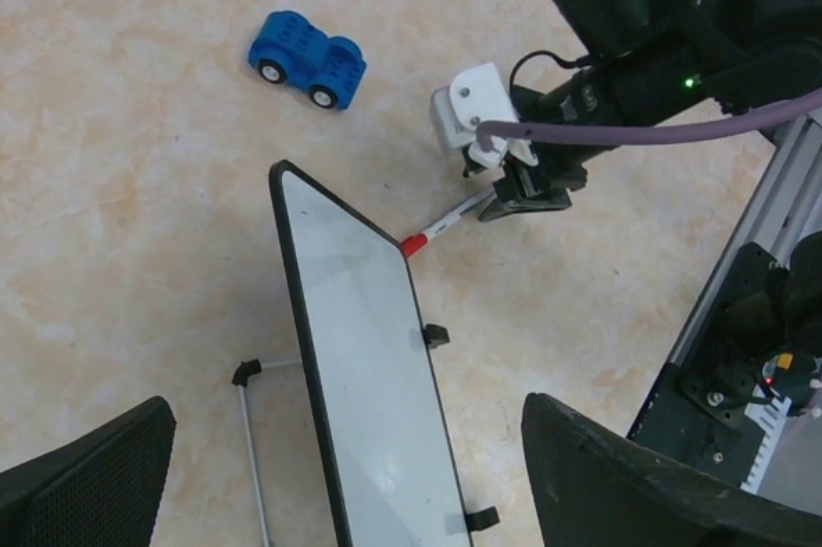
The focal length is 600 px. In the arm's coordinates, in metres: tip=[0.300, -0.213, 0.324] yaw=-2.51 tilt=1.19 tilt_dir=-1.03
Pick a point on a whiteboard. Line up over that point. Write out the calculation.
Whiteboard: pixel (404, 540)
Spot straight below the gripper: (251, 486)
Gap right in the picture ≈ 0.073 m
Gap up in the picture ≈ -0.035 m
Picture right, in the arm's axes = (cos(yaw), sin(yaw)) = (cos(-2.51), sin(-2.51)) = (-0.807, -0.590)
Picture up, in the arm's axes = (-sin(yaw), cos(yaw)) = (0.590, -0.807)
Move = gap right × picture right + gap up × picture up = 0.073 × (-0.807, -0.590) + (-0.035) × (0.590, -0.807) = (-0.080, -0.015) m
New position = tip + move = (0.300, -0.213) + (-0.080, -0.015) = (0.220, -0.228) m
Distance to move = √((-0.080)² + (-0.015)²) = 0.081 m
Lined up already (within 0.02 m)? 0.081 ≥ 0.02, so no
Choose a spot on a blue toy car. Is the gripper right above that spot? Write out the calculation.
Blue toy car: pixel (299, 57)
Spot straight below the gripper: (251, 486)
Gap right in the picture ≈ 0.016 m
Gap up in the picture ≈ 0.342 m
Picture right, in the arm's axes = (cos(yaw), sin(yaw)) = (cos(-2.51), sin(-2.51)) = (-0.807, -0.590)
Picture up, in the arm's axes = (-sin(yaw), cos(yaw)) = (0.590, -0.807)
Move = gap right × picture right + gap up × picture up = 0.016 × (-0.807, -0.590) + 0.342 × (0.590, -0.807) = (0.189, -0.285) m
New position = tip + move = (0.300, -0.213) + (0.189, -0.285) = (0.489, -0.498) m
Distance to move = √(0.189² + (-0.285)²) = 0.342 m
Lined up (within 0.02 m)? 0.342 ≥ 0.02, so no
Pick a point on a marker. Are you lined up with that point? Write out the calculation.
Marker: pixel (417, 240)
Spot straight below the gripper: (251, 486)
Gap right in the picture ≈ 0.127 m
Gap up in the picture ≈ 0.204 m
Picture right, in the arm's axes = (cos(yaw), sin(yaw)) = (cos(-2.51), sin(-2.51)) = (-0.807, -0.590)
Picture up, in the arm's axes = (-sin(yaw), cos(yaw)) = (0.590, -0.807)
Move = gap right × picture right + gap up × picture up = 0.127 × (-0.807, -0.590) + 0.204 × (0.590, -0.807) = (0.018, -0.240) m
New position = tip + move = (0.300, -0.213) + (0.018, -0.240) = (0.318, -0.453) m
Distance to move = √(0.018² + (-0.240)²) = 0.241 m
Lined up (within 0.02 m)? 0.241 ≥ 0.02, so no
